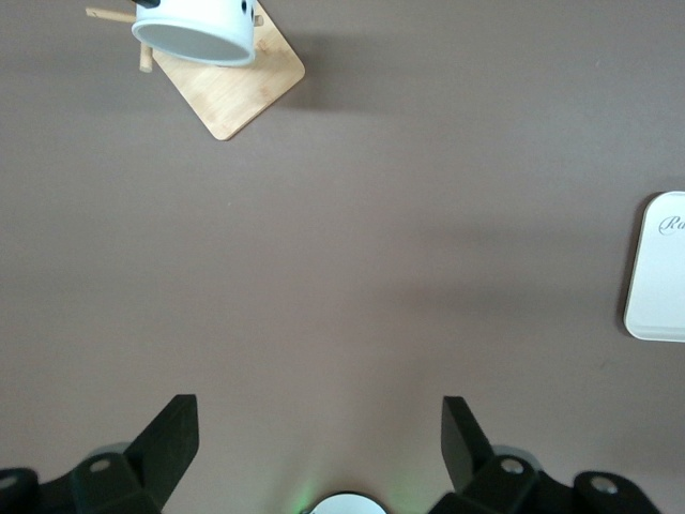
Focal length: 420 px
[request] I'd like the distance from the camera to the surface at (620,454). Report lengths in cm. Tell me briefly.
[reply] Looks like 67.2 cm.
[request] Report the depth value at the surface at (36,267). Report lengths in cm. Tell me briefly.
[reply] Approximately 65.1 cm.
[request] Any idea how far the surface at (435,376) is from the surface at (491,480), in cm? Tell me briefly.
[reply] Just about 58.5 cm.
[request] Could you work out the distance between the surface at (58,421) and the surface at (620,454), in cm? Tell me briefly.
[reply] About 94.5 cm.
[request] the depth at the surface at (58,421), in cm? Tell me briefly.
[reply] Looks like 70.8 cm.
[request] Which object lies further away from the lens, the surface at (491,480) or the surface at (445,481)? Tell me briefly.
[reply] The surface at (445,481) is the farther one.
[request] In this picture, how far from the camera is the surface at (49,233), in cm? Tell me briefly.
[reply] About 63.9 cm from the camera.
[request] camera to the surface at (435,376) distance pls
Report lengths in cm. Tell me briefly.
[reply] Roughly 65.9 cm.
